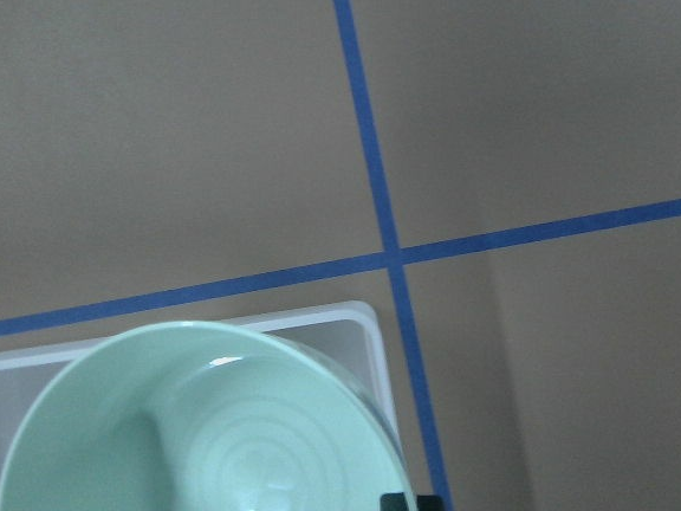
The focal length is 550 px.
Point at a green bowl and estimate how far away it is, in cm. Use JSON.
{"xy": [181, 415], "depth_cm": 21.1}
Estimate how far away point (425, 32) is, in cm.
32.8
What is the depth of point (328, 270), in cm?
33.5
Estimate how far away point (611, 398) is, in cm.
32.4
